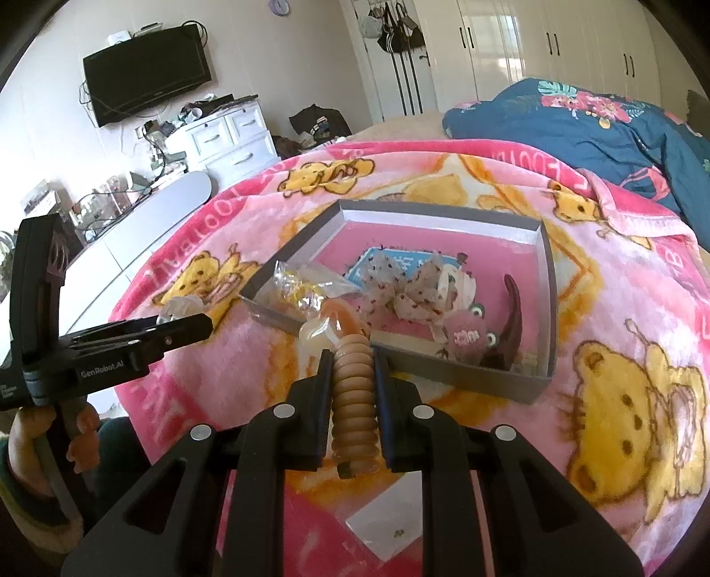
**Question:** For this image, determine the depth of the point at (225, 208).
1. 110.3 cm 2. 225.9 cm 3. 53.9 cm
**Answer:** 3. 53.9 cm

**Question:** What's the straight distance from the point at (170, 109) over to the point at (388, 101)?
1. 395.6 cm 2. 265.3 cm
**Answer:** 2. 265.3 cm

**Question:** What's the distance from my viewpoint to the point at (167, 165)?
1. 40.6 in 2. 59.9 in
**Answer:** 1. 40.6 in

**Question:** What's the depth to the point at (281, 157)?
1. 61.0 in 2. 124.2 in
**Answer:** 1. 61.0 in

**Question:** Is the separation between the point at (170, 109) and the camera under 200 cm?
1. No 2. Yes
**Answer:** 2. Yes

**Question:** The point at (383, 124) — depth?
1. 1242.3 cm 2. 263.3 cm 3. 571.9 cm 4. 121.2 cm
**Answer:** 4. 121.2 cm

